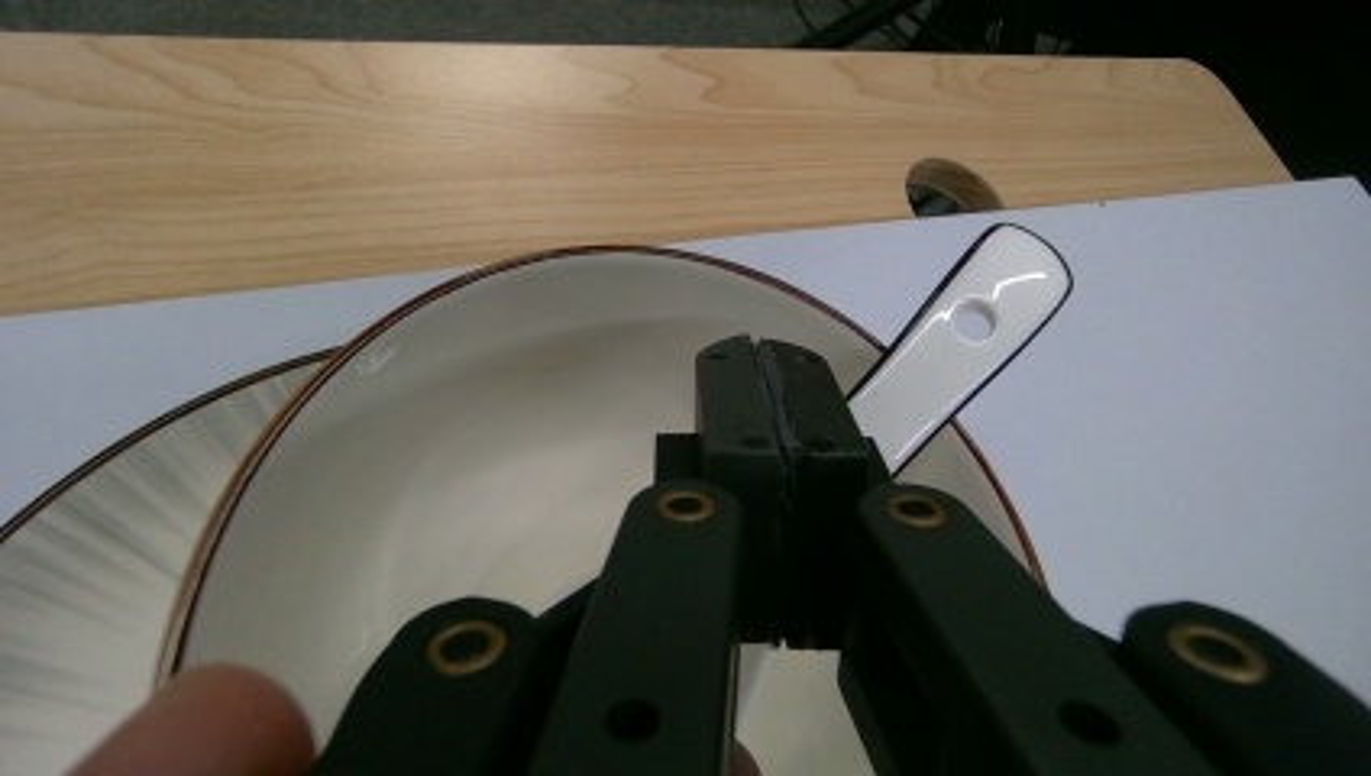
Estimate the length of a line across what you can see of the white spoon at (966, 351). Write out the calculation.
Real size ≈ 1.3 cm
Opposite edges: (923, 309), (992, 377)
Size in the image = √((992 - 923)² + (377 - 309)²) = 97 px
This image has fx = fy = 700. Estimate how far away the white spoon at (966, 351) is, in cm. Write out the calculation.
Distance = focal length · real size / size in the image = 700 · 1.3 / 97 = 9.4 cm
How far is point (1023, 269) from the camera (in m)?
0.108
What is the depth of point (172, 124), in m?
0.195
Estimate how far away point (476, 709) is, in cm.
5.1
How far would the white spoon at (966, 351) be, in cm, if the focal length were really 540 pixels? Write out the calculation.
Distance = focal length · real size / size in the image = 540 · 1.3 / 97 = 7.2 cm
